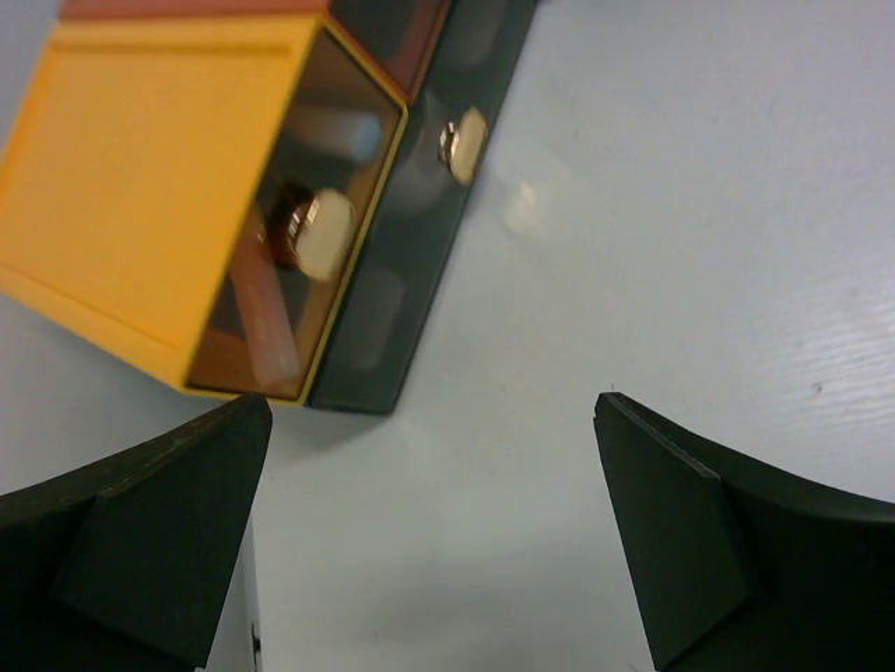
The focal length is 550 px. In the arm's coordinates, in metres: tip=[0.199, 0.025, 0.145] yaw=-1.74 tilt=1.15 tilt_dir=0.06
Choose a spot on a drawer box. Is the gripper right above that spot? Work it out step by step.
Drawer box: at (396, 31)
Going straight down, the gripper lands at: (577, 429)
Offset right in the picture ≈ -0.048 m
Offset up in the picture ≈ 0.180 m
Picture right, in the arm's axes = (cos(yaw), sin(yaw)) = (cos(-1.74), sin(-1.74)) = (-0.168, -0.986)
Picture up, in the arm's axes = (-sin(yaw), cos(yaw)) = (0.986, -0.168)
Move = offset right × picture right + offset up × picture up = -0.048 × (-0.168, -0.986) + 0.180 × (0.986, -0.168) = (0.186, 0.017) m
Goal = tip + move = (0.199, 0.025) + (0.186, 0.017) = (0.385, 0.042) m
Length of the move = √(0.186² + 0.017²) = 0.187 m
Lined up (within 0.02 m)? 0.187 ≥ 0.02, so no
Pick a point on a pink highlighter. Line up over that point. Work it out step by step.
Pink highlighter: at (266, 325)
Going straight down, the gripper lands at: (577, 429)
Offset right in the picture ≈ -0.105 m
Offset up in the picture ≈ 0.042 m
Picture right, in the arm's axes = (cos(yaw), sin(yaw)) = (cos(-1.74), sin(-1.74)) = (-0.168, -0.986)
Picture up, in the arm's axes = (-sin(yaw), cos(yaw)) = (0.986, -0.168)
Move = offset right × picture right + offset up × picture up = -0.105 × (-0.168, -0.986) + 0.042 × (0.986, -0.168) = (0.059, 0.096) m
Goal = tip + move = (0.199, 0.025) + (0.059, 0.096) = (0.258, 0.121) m
Length of the move = √(0.059² + 0.096²) = 0.113 m
Lined up before the move (within 0.02 m)? 0.113 ≥ 0.02, so no
